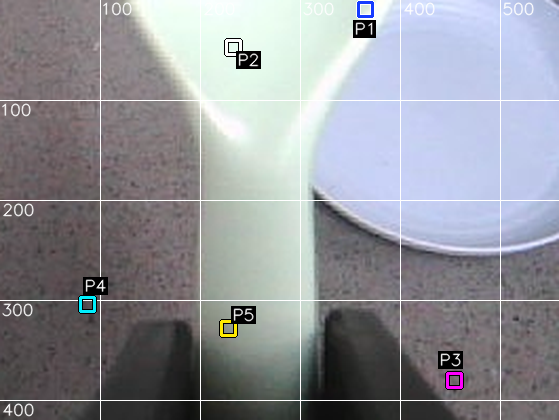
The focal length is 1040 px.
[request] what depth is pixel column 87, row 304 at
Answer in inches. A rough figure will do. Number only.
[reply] 22
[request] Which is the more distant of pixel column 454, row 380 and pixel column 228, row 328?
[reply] pixel column 454, row 380
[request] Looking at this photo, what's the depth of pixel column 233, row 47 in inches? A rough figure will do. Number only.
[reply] 5
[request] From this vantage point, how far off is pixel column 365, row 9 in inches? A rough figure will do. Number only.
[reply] 5
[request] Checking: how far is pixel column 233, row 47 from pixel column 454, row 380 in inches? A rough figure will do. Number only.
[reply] 17
